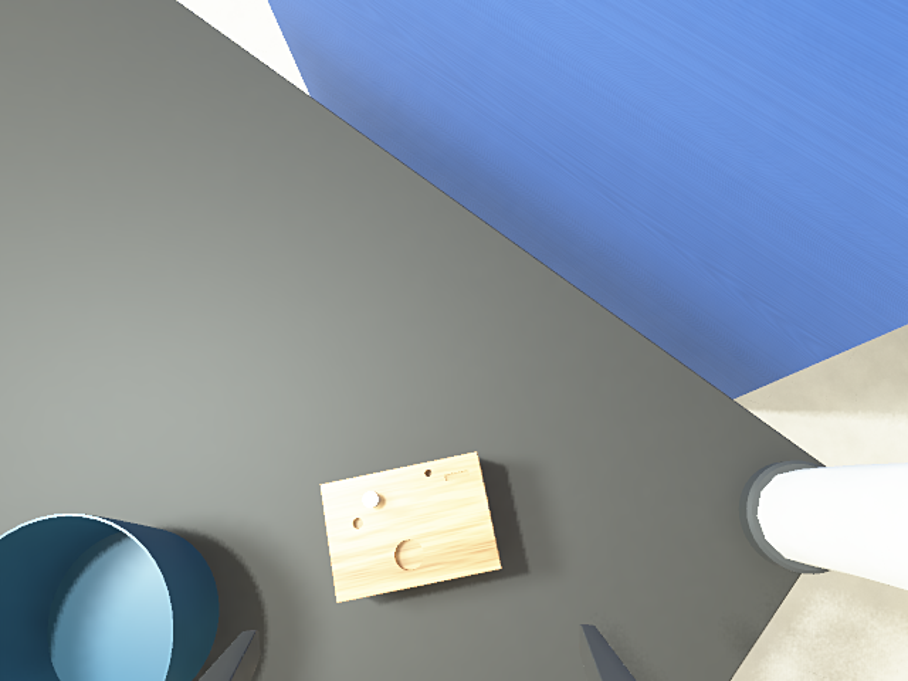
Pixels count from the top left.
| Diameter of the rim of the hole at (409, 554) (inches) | 0.9 |
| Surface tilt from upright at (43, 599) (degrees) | 8 |
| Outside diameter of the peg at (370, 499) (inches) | 0.5 |
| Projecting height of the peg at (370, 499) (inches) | 0.5 |
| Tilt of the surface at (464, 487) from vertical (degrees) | 89 |
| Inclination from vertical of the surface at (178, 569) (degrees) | 7 |
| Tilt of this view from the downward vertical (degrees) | 15 |
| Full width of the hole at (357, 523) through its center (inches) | 0.3 |
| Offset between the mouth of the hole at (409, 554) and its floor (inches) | 0.3 |
